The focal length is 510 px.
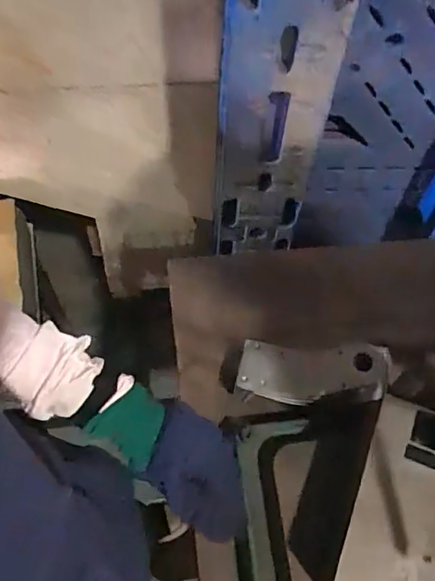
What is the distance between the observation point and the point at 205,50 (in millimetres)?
830

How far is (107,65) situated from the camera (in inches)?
33.20

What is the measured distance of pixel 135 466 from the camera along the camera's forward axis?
451mm

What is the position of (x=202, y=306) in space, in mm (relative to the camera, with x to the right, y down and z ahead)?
(-20, 24, 700)

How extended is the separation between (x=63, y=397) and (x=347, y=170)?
2.497ft

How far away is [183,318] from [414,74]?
533 millimetres

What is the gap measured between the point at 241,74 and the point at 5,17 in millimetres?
341

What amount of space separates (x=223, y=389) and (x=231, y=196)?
375 millimetres

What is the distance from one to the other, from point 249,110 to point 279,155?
8.1 cm

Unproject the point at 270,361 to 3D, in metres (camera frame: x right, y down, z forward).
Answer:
(0.063, 0.087, 0.607)

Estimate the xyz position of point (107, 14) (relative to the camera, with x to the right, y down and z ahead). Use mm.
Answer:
(-155, -384, 769)

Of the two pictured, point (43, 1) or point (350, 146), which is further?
point (350, 146)

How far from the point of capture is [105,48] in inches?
32.22

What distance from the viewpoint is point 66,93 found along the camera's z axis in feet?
2.876

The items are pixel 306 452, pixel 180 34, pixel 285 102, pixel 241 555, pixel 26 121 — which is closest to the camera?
pixel 241 555

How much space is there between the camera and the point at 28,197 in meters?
1.058

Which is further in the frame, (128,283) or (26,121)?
(128,283)

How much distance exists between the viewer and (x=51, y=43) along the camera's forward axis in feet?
2.621

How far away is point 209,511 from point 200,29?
676 mm

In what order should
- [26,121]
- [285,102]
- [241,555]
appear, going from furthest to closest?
1. [26,121]
2. [285,102]
3. [241,555]

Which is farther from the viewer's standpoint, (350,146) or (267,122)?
(350,146)

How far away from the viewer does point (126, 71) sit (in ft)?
2.804

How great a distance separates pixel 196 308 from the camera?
0.698m
